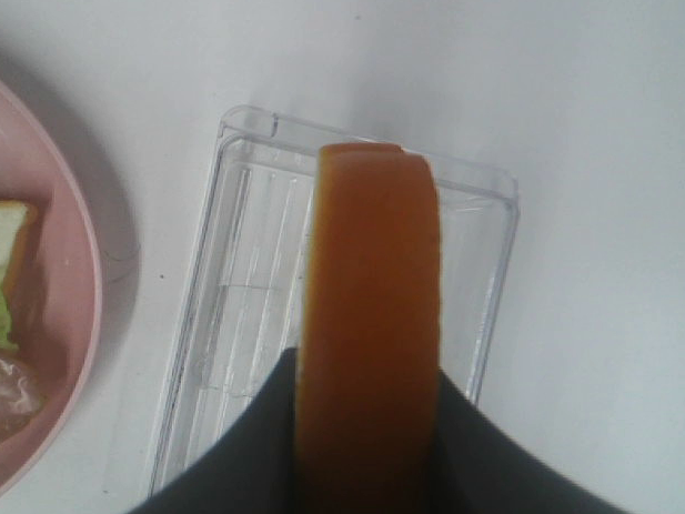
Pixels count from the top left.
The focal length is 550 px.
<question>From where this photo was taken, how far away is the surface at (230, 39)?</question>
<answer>251 millimetres.</answer>
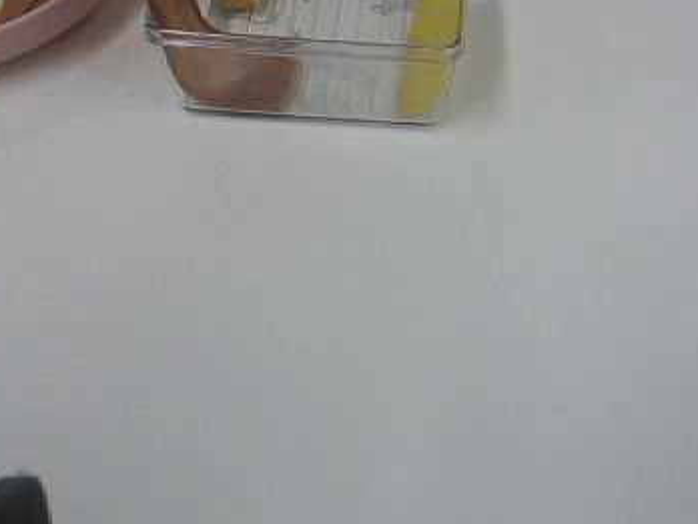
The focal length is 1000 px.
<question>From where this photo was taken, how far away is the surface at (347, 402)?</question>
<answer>369 millimetres.</answer>
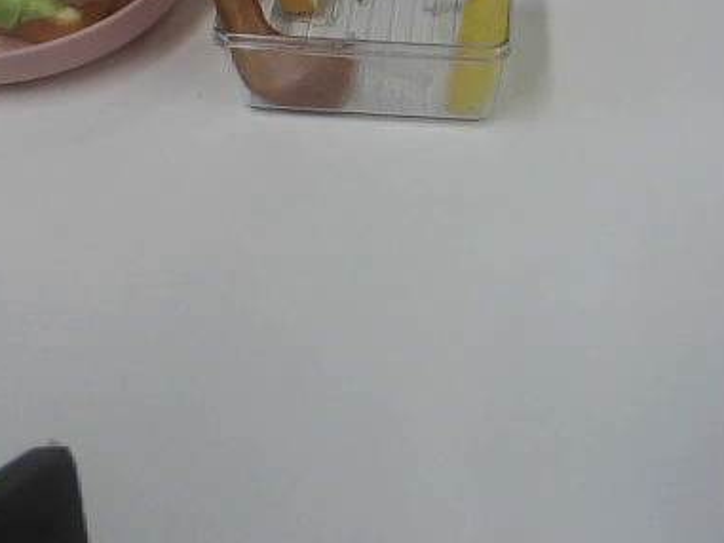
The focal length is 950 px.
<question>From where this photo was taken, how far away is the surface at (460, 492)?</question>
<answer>343 millimetres.</answer>
